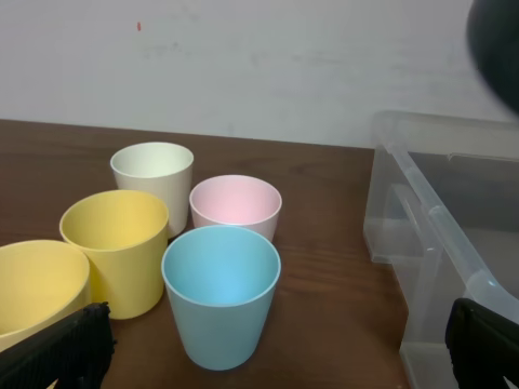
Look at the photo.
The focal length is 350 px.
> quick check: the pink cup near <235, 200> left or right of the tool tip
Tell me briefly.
It's left for the pink cup near <235, 200>.
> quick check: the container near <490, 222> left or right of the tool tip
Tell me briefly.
It's right for the container near <490, 222>.
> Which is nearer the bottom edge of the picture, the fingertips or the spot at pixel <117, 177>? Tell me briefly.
The fingertips are closer to the bottom edge than the spot at pixel <117, 177>.
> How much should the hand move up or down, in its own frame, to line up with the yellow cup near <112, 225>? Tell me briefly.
It's 0.089 m down in the gripper's frame.
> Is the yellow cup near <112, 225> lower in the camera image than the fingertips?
No.
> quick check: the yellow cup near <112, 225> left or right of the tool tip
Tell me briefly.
It's left for the yellow cup near <112, 225>.
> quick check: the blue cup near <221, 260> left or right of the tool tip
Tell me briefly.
It's left for the blue cup near <221, 260>.
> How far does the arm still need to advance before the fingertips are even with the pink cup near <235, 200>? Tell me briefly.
0.258 m forward.
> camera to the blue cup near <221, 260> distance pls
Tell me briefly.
The blue cup near <221, 260> sits about 0.278 m away.
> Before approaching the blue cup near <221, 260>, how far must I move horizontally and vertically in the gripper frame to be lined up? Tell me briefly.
Shift 0.041 m left and 0.097 m down.
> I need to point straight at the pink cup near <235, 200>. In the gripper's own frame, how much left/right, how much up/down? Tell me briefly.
You'd move 0.040 m left and 0.095 m down.
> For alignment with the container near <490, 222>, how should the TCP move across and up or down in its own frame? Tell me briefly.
Shift 0.258 m right and 0.139 m down.
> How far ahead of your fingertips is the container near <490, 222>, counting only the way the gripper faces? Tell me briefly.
0.289 m forward.
